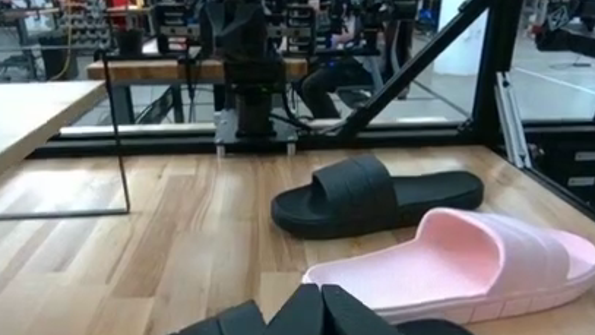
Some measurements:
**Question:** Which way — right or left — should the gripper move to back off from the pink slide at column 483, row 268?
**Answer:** Left

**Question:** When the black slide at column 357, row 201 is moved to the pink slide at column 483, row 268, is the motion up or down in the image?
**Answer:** Down

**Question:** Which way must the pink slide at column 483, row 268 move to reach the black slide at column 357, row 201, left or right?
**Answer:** Left

